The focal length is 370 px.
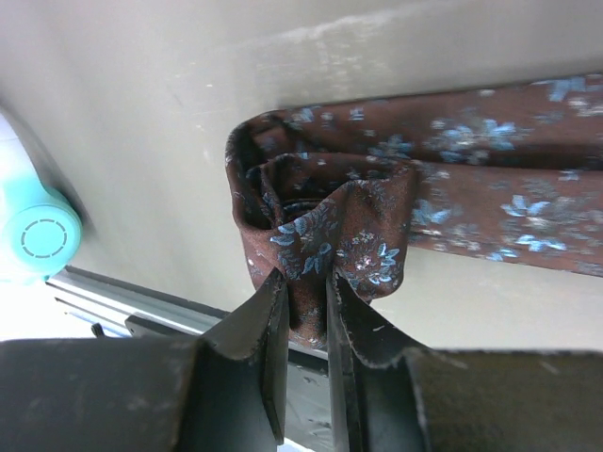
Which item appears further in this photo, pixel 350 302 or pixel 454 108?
pixel 454 108

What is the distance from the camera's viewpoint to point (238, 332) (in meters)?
0.08

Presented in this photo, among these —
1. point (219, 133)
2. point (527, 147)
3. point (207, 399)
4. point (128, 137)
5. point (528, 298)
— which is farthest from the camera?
point (128, 137)

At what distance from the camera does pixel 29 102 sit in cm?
28.4

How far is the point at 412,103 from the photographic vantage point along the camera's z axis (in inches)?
5.43

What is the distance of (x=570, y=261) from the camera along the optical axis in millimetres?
129

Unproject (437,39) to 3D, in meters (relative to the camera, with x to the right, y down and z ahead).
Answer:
(0.045, -0.064, 0.124)

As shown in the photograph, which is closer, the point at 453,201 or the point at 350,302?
the point at 350,302

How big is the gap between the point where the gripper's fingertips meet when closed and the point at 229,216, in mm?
100

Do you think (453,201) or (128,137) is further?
(128,137)

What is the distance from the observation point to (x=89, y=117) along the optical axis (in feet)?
0.83

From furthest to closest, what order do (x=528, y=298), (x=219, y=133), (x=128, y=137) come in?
(x=128, y=137) → (x=219, y=133) → (x=528, y=298)

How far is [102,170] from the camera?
11.14 inches

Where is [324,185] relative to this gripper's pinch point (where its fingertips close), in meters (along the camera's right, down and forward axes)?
(0.007, -0.037, 0.008)

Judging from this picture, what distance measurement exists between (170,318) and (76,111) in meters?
0.20

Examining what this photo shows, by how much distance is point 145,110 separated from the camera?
22.1 cm

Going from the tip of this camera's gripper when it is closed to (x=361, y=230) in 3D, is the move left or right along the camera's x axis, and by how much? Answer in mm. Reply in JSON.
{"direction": "right", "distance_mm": 20}

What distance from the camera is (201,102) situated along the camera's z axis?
19.4cm

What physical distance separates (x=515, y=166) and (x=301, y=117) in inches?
3.39

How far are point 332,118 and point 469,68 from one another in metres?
0.06

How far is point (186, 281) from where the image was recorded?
12.06 inches

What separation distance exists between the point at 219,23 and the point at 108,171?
0.547ft

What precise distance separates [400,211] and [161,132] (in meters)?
0.16

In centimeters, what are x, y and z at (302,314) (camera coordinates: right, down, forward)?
(-0.1, 3.0, 12.5)

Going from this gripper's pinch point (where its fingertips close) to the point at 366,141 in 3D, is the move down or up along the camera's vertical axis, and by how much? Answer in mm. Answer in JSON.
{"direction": "up", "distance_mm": 55}

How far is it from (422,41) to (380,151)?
0.04m

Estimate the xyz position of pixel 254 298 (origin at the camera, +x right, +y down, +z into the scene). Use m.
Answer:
(-0.015, 0.021, 0.106)
